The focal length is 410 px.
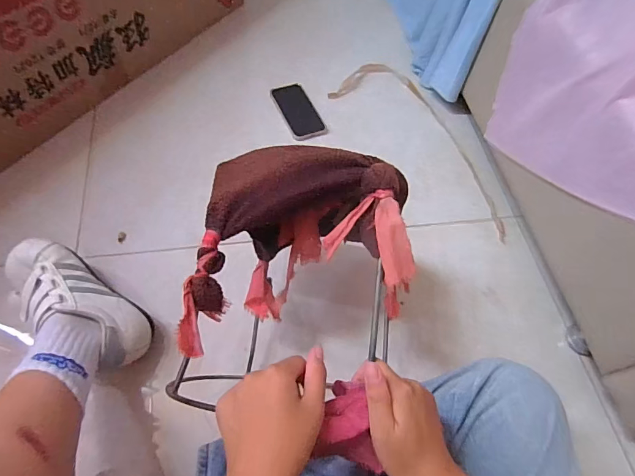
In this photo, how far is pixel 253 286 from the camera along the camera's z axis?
0.57 m

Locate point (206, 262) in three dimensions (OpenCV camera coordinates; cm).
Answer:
(-11.7, 2.5, 43.3)

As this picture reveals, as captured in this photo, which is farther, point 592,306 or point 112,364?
point 592,306

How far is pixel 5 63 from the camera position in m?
0.65

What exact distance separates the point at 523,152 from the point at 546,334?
1.055 feet

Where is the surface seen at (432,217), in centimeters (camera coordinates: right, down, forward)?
(23.5, -4.2, 83.9)

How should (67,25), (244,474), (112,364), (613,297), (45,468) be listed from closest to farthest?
1. (244,474)
2. (45,468)
3. (112,364)
4. (613,297)
5. (67,25)

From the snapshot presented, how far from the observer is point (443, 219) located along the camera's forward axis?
836 mm

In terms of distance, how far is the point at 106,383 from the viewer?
1.915ft

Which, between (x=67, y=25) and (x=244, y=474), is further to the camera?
(x=67, y=25)

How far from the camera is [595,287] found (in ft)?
2.07

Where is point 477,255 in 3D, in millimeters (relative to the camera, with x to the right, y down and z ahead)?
(309, 34, 792)

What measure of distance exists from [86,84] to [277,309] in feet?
1.99

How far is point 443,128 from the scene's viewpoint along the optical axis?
3.026 ft

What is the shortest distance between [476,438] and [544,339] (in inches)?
14.02

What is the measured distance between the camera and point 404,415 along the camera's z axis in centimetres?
33.9

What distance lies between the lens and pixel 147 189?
2.560 ft

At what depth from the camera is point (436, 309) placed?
74.3cm

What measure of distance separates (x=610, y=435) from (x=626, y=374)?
116 mm

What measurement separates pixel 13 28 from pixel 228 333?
1.900 ft

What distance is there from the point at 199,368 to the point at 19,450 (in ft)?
0.93

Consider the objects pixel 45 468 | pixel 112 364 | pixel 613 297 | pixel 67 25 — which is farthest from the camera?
pixel 67 25
